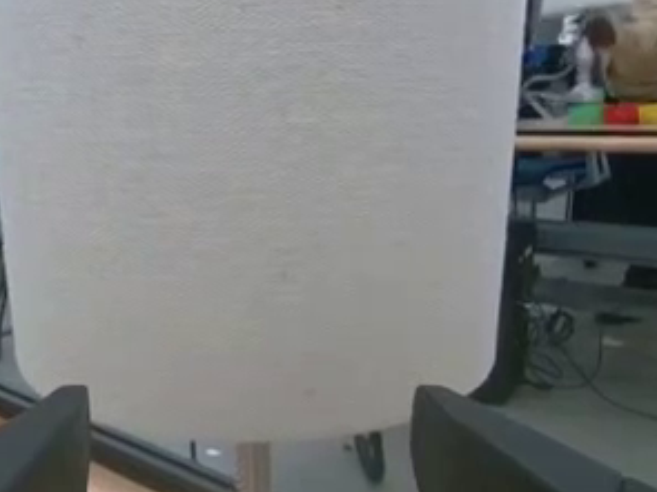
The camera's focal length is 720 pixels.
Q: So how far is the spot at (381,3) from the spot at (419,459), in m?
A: 0.114 m.
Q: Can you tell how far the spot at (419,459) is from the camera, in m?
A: 0.106 m.
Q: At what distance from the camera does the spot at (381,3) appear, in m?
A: 0.179 m.
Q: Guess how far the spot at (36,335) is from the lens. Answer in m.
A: 0.192 m.
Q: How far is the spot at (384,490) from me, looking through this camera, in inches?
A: 71.2 in.
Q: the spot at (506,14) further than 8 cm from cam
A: Yes.
